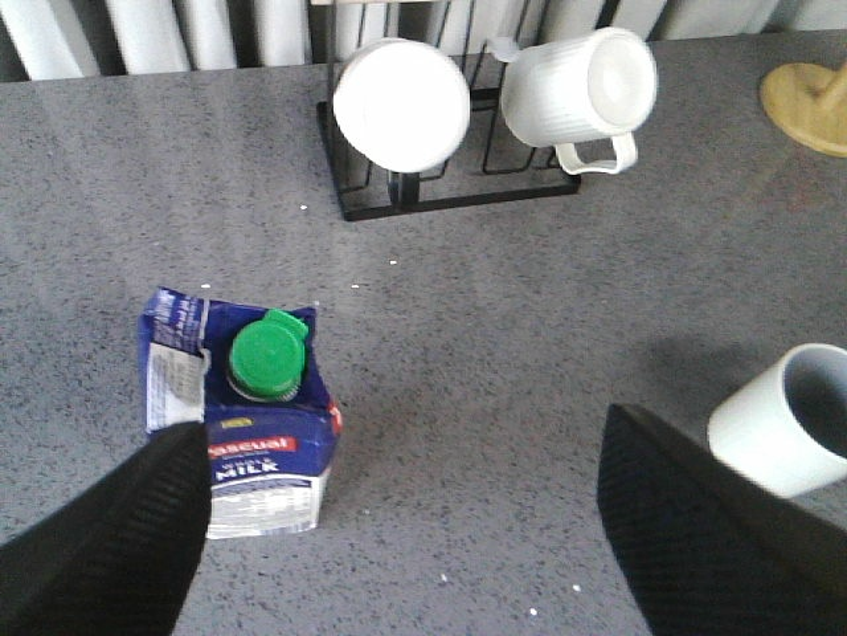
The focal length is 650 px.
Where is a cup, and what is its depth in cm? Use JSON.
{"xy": [584, 89], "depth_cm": 47.2}
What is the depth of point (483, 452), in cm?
48.1
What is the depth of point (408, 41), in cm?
44.9
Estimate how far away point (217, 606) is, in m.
0.404
